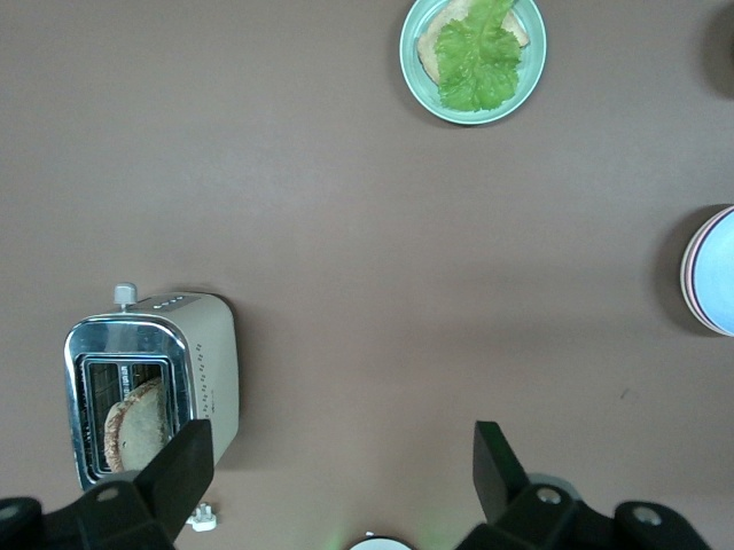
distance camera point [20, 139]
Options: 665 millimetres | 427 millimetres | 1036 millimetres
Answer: 665 millimetres
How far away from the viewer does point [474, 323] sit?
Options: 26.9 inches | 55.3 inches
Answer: 26.9 inches
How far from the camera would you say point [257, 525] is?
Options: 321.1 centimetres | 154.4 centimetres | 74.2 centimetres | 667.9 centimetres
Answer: 74.2 centimetres
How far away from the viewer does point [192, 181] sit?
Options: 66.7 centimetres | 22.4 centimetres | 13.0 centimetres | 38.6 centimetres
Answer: 66.7 centimetres
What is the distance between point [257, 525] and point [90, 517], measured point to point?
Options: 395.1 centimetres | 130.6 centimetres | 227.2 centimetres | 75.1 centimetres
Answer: 75.1 centimetres
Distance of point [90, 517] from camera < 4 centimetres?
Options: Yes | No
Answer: No
